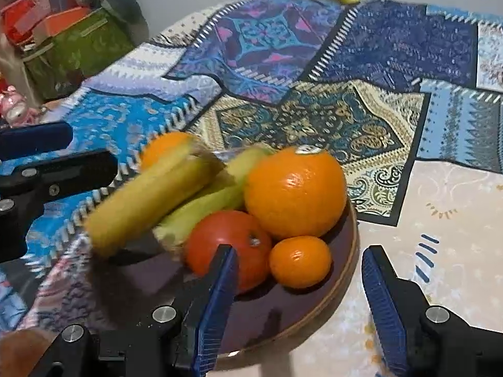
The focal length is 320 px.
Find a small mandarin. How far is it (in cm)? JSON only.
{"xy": [300, 261], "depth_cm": 16.5}
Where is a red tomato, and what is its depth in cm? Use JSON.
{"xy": [218, 229], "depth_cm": 16.7}
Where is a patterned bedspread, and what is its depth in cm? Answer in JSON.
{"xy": [487, 196], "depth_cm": 21.2}
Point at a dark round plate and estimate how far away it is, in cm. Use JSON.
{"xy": [337, 278], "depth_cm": 17.0}
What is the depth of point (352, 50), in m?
0.409
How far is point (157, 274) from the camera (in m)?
0.198
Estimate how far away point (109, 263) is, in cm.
19.7
